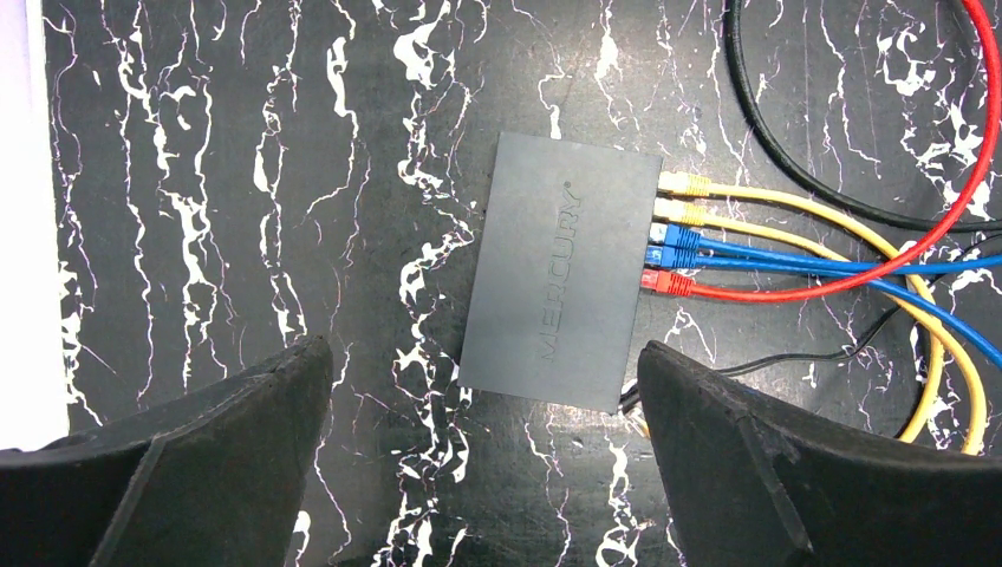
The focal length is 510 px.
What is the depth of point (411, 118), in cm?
33.6
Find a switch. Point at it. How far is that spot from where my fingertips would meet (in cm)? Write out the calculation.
Where the fingertips would meet: pixel (483, 349), depth ≈ 14.9 cm
Switch: pixel (520, 295), depth ≈ 31.0 cm
Forward = object depth − fingertip depth = 31.0 − 14.9 = 16.1 cm
Right of the fingertips ≈ 2.0 cm
Down from the fingertips ≈ -1.3 cm
Distance = √(forward² + right² + down²) = √(16.1² + 2.0² + (-1.3)²) = 16.3 cm
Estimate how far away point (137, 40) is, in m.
0.345
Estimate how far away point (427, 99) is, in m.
0.336
